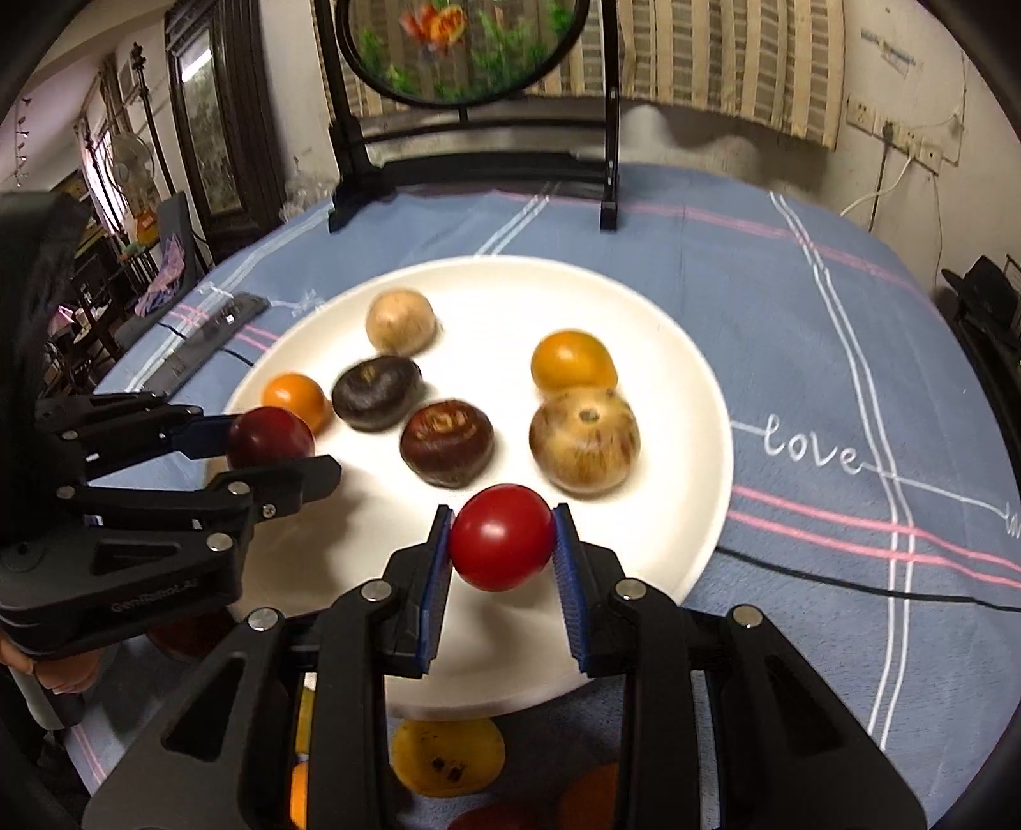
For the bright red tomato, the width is 3.2 cm.
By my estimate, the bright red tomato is 10.0 cm from the camera.
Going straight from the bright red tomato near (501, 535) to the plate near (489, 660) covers 5.6 cm.
